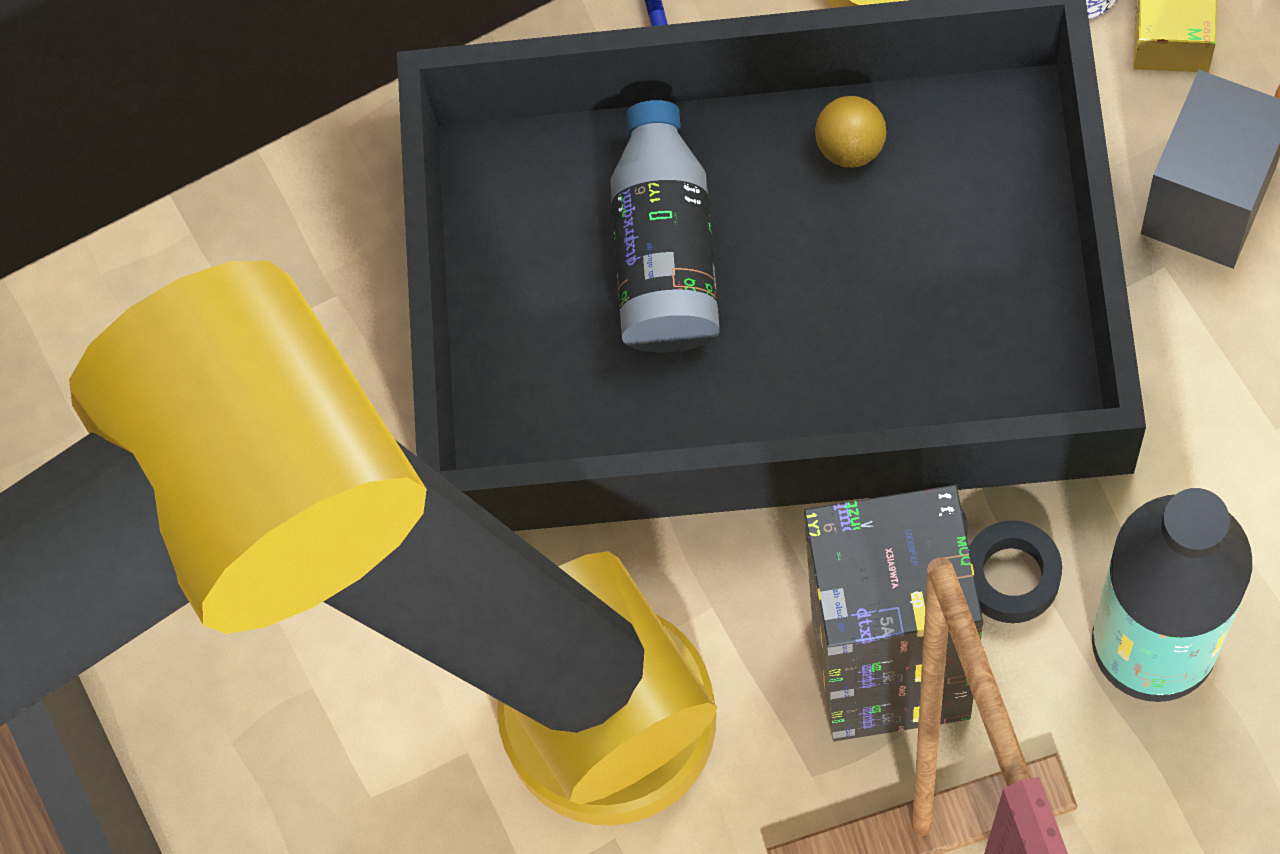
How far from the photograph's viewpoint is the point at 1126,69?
1643mm

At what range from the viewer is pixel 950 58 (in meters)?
1.628

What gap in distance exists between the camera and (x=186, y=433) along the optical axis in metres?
0.941

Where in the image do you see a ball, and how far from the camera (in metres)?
(850, 131), 1.598 metres

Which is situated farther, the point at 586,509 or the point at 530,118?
the point at 530,118

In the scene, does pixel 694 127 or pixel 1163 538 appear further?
pixel 694 127

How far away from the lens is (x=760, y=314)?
1606 millimetres

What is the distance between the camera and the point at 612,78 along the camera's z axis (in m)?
1.621

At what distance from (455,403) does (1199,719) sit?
0.439 metres

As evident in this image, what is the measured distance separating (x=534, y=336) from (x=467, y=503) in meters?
0.480

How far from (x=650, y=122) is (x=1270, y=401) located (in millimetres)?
373

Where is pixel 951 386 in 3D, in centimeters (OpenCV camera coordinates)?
(17.1, -2.2, 158.3)

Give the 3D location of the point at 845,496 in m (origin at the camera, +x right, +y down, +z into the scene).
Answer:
(0.111, 0.038, 1.563)

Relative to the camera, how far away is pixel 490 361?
1.609m

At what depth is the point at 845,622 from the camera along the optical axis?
1.348 metres

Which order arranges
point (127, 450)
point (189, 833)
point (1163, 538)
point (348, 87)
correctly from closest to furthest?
point (127, 450) < point (1163, 538) < point (189, 833) < point (348, 87)

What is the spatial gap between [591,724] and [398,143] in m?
0.424

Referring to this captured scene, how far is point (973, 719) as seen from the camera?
1.523 metres
